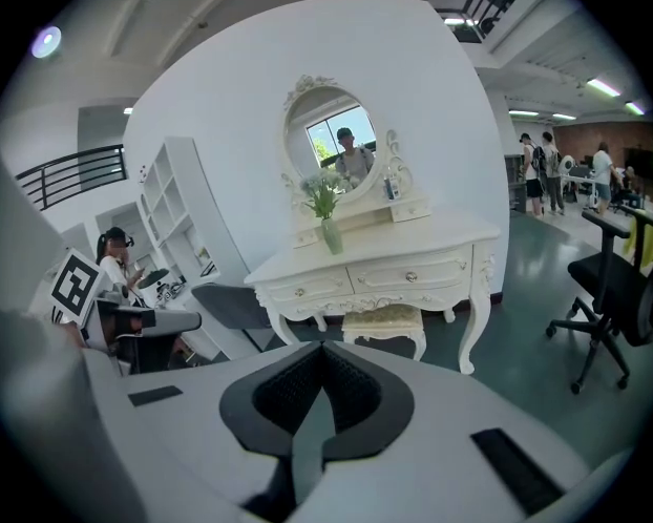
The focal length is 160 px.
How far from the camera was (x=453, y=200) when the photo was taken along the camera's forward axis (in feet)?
2.06

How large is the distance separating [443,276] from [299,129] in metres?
0.93

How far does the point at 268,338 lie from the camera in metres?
1.33

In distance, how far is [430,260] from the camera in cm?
41.2

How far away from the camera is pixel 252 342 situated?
1084mm

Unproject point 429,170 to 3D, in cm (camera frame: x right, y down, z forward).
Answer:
(48.1, -42.6, 60.5)

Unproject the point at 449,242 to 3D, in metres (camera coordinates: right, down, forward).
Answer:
(0.345, -0.055, 0.377)

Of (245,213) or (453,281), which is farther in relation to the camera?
(245,213)

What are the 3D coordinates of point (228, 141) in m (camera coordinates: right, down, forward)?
(-0.647, -0.793, 0.803)

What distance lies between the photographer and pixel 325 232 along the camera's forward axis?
53.1 cm

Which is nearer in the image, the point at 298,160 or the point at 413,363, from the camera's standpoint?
the point at 413,363

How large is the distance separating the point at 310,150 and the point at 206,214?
865 millimetres

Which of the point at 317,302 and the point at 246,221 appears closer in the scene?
the point at 317,302

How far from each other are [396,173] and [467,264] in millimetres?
484

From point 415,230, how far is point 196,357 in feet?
7.52

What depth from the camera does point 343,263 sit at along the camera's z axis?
514mm

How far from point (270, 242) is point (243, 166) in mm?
531

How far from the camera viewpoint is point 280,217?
3.086 feet

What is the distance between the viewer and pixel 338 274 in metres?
0.55

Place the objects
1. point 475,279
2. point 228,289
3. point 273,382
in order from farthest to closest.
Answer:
point 228,289
point 475,279
point 273,382

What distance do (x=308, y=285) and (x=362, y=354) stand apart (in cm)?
52.2

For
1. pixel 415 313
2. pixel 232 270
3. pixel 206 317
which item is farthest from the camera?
pixel 232 270

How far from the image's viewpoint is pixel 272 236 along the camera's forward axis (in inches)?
40.22
